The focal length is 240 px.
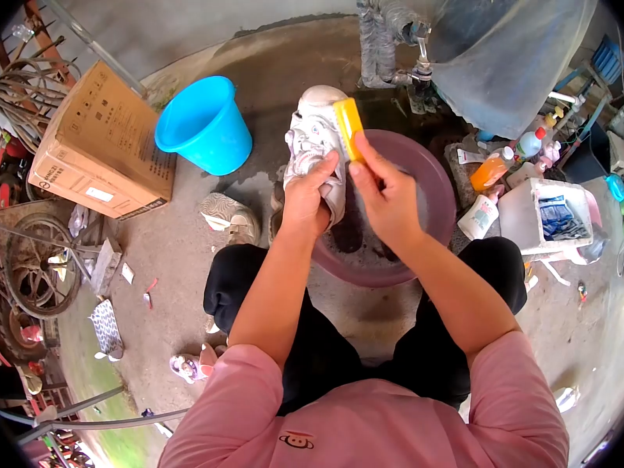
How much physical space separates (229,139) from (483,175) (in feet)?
2.60

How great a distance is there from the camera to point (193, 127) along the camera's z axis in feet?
2.21

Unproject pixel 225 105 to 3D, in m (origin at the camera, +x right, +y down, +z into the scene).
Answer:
(-0.271, -0.396, 0.632)

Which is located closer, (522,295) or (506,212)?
(522,295)

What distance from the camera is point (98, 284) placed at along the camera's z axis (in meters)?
0.91

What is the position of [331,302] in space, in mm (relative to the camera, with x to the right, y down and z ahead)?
(65, 225, 765)

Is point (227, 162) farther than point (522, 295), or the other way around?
point (227, 162)

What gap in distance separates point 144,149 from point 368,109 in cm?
102.9

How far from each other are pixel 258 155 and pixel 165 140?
37.7 centimetres

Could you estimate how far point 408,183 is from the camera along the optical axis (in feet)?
0.76

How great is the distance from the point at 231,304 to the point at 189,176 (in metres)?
0.88

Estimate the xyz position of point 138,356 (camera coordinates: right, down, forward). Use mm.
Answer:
(-864, 618, 839)

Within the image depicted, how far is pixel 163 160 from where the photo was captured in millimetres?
916

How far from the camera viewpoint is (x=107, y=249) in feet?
2.74

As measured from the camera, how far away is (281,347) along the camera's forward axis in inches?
11.71

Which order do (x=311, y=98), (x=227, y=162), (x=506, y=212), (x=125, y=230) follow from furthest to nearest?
(x=125, y=230), (x=227, y=162), (x=506, y=212), (x=311, y=98)

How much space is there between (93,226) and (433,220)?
5.990ft

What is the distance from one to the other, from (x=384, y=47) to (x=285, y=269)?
590 millimetres

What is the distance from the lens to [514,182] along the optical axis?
19.99 inches

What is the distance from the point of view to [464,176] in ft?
1.82

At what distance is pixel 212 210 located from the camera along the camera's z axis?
853mm

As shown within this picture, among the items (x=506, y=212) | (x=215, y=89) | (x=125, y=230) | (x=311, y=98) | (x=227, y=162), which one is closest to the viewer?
(x=311, y=98)

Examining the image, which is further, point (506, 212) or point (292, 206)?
point (506, 212)
